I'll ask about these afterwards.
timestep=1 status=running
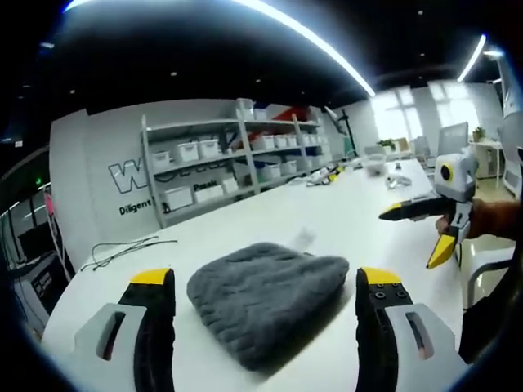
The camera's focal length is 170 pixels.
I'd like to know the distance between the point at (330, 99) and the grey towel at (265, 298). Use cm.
604 cm

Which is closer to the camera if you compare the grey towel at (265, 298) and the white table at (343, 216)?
the grey towel

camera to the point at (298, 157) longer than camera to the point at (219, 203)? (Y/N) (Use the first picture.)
Y

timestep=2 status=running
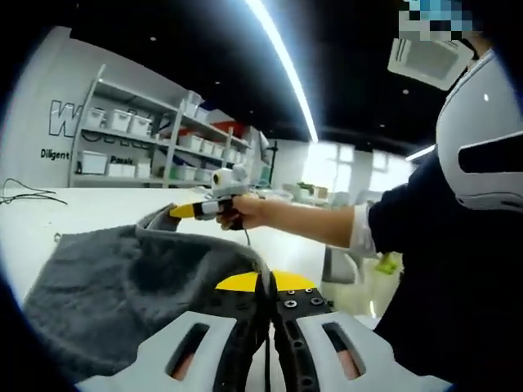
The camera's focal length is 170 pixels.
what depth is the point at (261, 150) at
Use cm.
210 cm

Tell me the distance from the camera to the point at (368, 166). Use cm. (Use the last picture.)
461 cm

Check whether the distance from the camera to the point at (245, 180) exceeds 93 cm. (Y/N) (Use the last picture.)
N

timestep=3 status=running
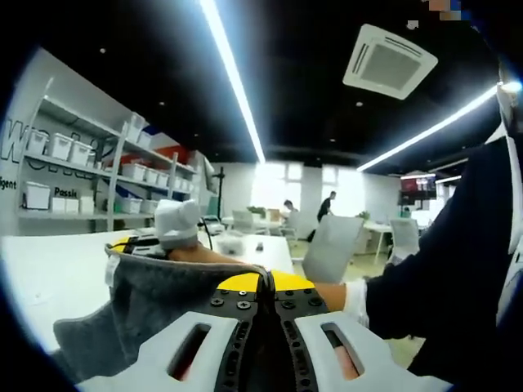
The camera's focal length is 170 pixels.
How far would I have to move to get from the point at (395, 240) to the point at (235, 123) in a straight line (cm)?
350 cm

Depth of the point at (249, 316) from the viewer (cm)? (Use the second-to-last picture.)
6 cm

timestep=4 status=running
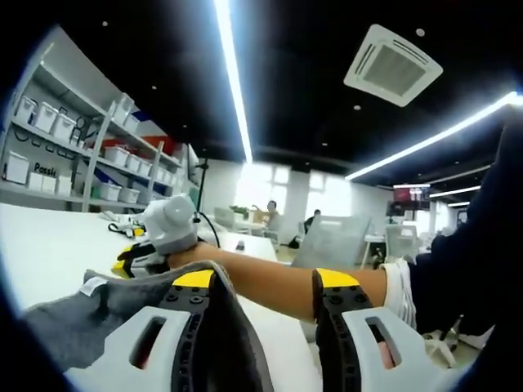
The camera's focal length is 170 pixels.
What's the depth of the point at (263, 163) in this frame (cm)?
567 cm

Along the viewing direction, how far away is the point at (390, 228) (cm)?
118 cm

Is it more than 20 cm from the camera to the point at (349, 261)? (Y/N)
Y

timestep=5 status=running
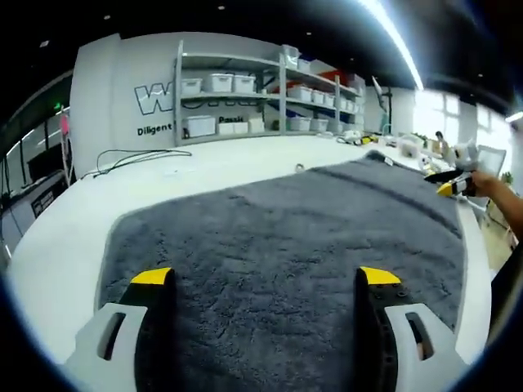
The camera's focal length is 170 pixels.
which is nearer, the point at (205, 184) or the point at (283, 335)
the point at (283, 335)

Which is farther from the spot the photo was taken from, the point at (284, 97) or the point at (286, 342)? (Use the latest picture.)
the point at (284, 97)

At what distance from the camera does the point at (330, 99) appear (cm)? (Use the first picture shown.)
477 cm

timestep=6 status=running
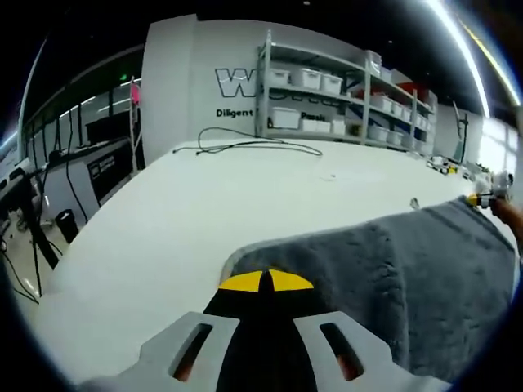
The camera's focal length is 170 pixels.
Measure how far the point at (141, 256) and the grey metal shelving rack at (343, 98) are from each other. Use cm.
246 cm

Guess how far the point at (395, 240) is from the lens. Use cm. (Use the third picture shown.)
129 cm

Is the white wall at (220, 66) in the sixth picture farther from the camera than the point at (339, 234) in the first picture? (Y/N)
Y

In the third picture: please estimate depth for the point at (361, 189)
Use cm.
534 cm

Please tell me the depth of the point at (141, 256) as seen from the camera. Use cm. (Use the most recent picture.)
14 cm

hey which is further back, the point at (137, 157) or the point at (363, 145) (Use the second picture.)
the point at (363, 145)

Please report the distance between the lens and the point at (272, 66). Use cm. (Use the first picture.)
276 cm

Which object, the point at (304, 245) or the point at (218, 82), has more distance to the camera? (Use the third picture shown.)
the point at (304, 245)

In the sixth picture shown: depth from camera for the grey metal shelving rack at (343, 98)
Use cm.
186 cm

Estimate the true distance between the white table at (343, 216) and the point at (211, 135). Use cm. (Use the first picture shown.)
292 cm

